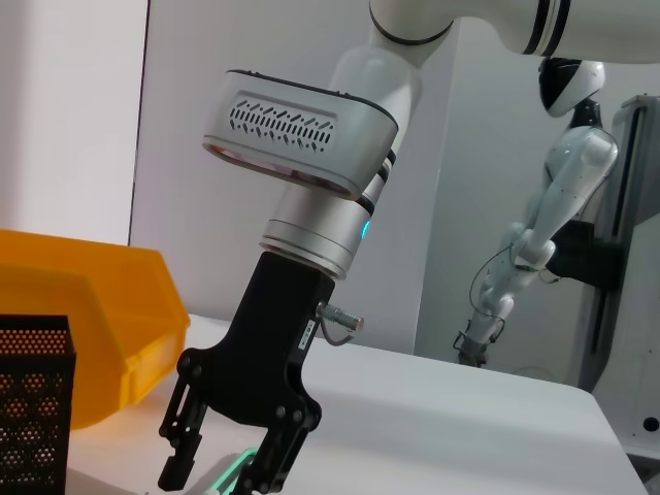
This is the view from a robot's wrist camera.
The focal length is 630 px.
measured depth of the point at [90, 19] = 690 millimetres
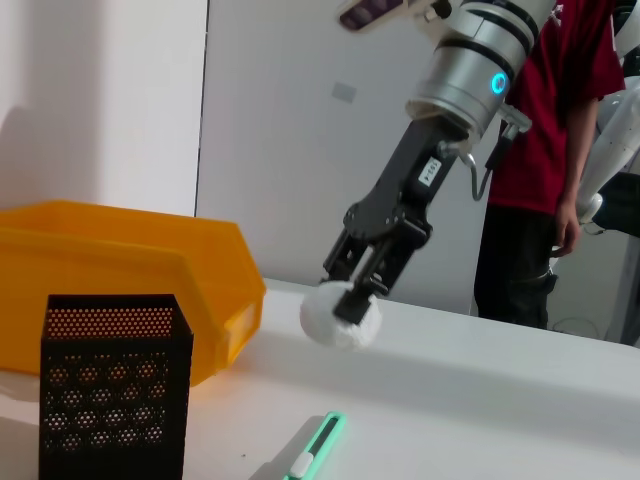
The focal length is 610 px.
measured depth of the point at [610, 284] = 2057 millimetres
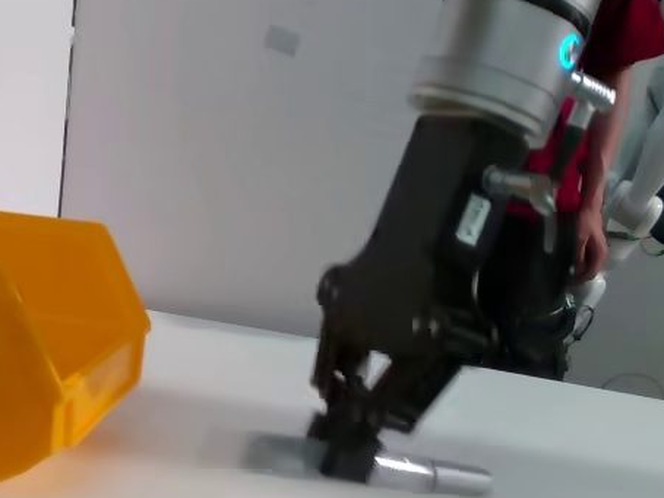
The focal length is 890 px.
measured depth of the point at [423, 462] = 525 millimetres
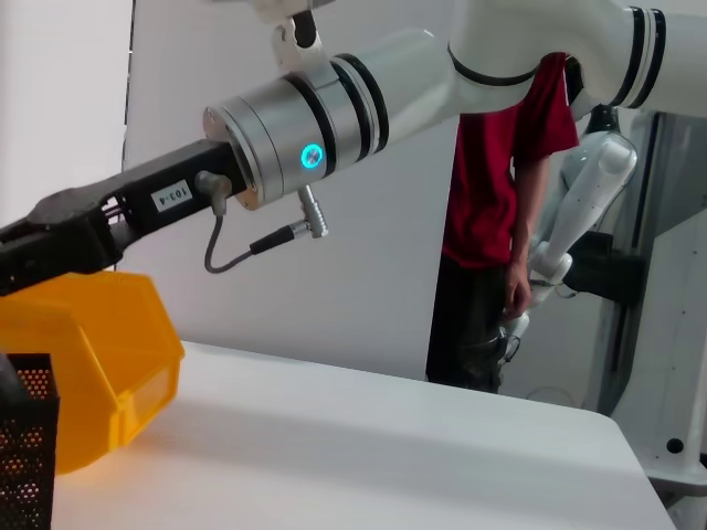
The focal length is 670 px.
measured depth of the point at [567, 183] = 1908 millimetres
